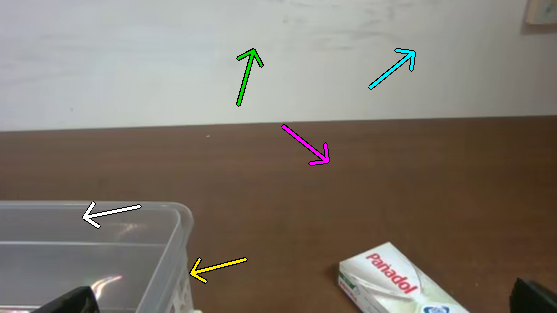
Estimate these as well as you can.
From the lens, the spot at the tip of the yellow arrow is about 345 mm away.
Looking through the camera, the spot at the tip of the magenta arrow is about 512 mm away.
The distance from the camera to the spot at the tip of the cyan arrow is 571 mm.
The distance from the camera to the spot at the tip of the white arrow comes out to 271 mm.
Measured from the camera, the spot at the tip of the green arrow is 579 mm away.
